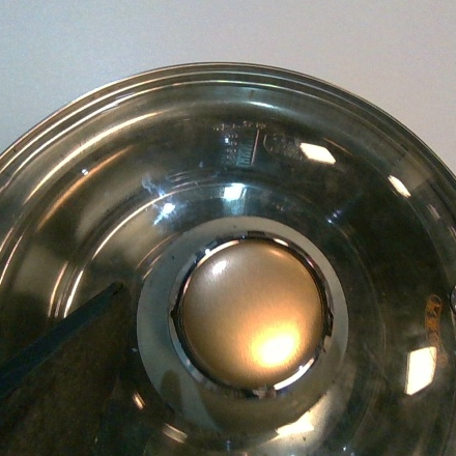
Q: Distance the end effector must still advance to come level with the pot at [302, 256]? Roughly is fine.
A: Something like 1 cm.
